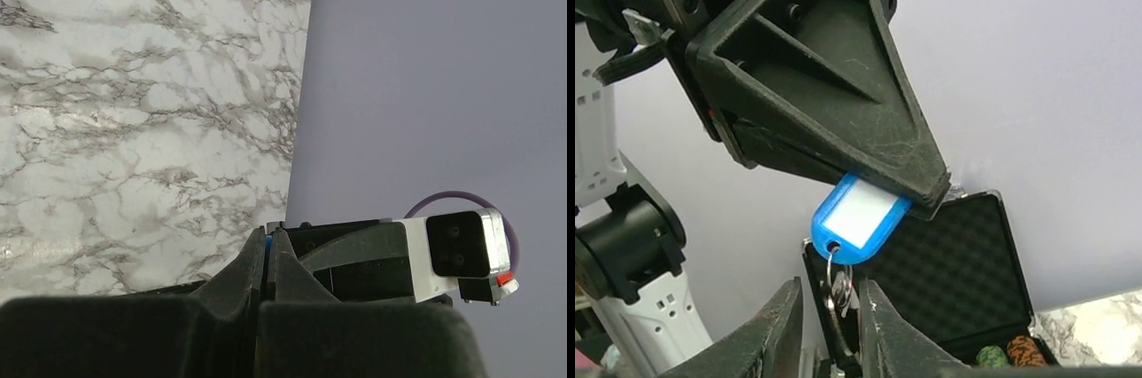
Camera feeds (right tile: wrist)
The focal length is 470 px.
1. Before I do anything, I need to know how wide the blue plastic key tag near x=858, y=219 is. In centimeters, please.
2.2
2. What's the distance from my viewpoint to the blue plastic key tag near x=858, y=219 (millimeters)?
135
